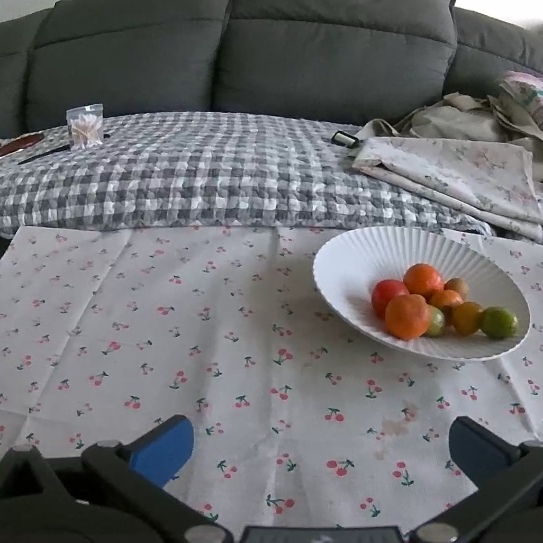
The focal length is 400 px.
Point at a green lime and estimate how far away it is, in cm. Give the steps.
Location: (499, 322)
Opposite edges: (498, 306), (498, 340)
Span in pixels = 340 - 306 = 34 px
Physical span ≈ 2.9 cm
Distance from the camera = focal length * physical span / span in pixels = 400 * 2.9 / 34 = 34.1 cm
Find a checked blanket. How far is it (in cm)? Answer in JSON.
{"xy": [199, 183], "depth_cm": 47.8}
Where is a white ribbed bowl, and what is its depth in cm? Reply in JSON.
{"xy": [353, 257], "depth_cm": 40.6}
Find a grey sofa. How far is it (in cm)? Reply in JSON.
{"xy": [242, 51], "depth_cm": 80.0}
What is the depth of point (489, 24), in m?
0.807
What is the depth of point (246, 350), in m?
0.325
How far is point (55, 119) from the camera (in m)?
0.788
